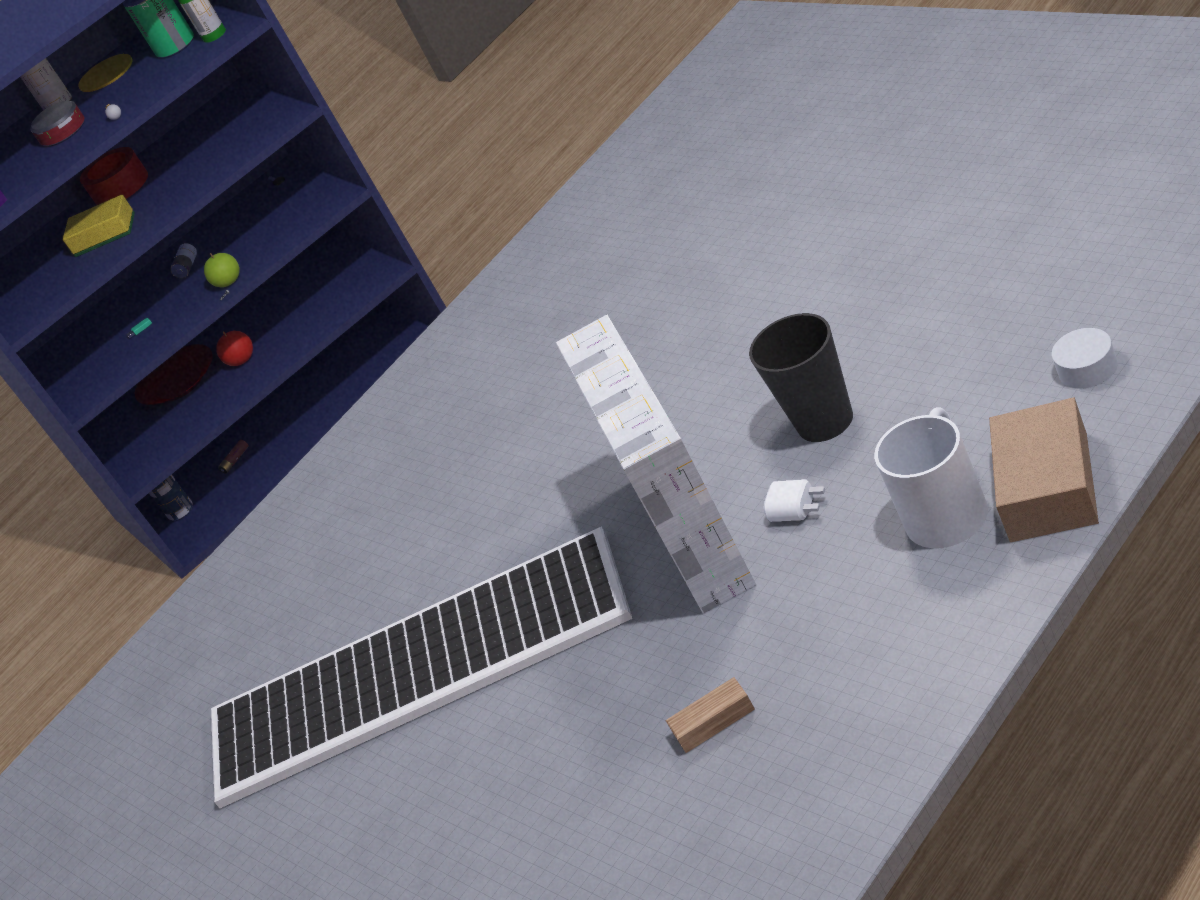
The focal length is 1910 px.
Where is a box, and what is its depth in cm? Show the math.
Pixel: (1042, 470)
Edge pixels: (994, 480), (1089, 459)
Size in the image = sqrt((1089 - 994)^2 + (480 - 459)^2) = 97 px
True size ≈ 8.1 cm
Depth = focal length * true size / size in the image = 1910 * 8.1 / 97 = 159.5 cm
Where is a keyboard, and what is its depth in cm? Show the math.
Pixel: (416, 666)
Edge pixels: (213, 758), (617, 572)
Size in the image = sqrt((617 - 213)^2 + (758 - 572)^2) = 445 px
True size ≈ 43.2 cm
Depth = focal length * true size / size in the image = 1910 * 43.2 / 445 = 185.4 cm
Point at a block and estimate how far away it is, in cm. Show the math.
Pixel: (710, 714)
Edge pixels: (676, 736), (745, 692)
Size in the image = sqrt((745 - 676)^2 + (736 - 692)^2) = 82 px
True size ≈ 6.9 cm
Depth = focal length * true size / size in the image = 1910 * 6.9 / 82 = 160.7 cm
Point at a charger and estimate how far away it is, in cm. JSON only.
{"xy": [790, 500], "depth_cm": 177.0}
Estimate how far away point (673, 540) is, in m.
1.69
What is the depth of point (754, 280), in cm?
209.0
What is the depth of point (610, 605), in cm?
177.7
